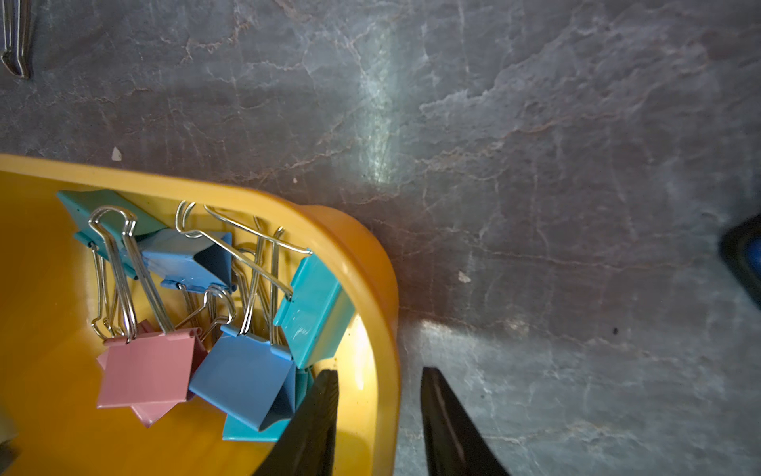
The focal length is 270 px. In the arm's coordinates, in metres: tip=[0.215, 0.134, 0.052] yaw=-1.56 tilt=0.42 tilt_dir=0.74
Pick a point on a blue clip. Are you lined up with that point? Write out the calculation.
Blue clip: at (313, 318)
Going straight down, the gripper lands at: (401, 327)
Offset right in the picture ≈ -0.032 m
Offset up in the picture ≈ 0.014 m
Picture right, in the arm's axes = (cos(yaw), sin(yaw)) = (cos(-1.56), sin(-1.56)) = (0.011, -1.000)
Picture up, in the arm's axes = (-sin(yaw), cos(yaw)) = (1.000, 0.011)
Move = offset right × picture right + offset up × picture up = -0.032 × (0.011, -1.000) + 0.014 × (1.000, 0.011) = (0.014, 0.032) m
New position = tip + move = (0.215, 0.134) + (0.014, 0.032) = (0.229, 0.166) m
Distance to move = √(0.014² + 0.032²) = 0.035 m
Lined up (within 0.02 m)? 0.035 ≥ 0.02, so no
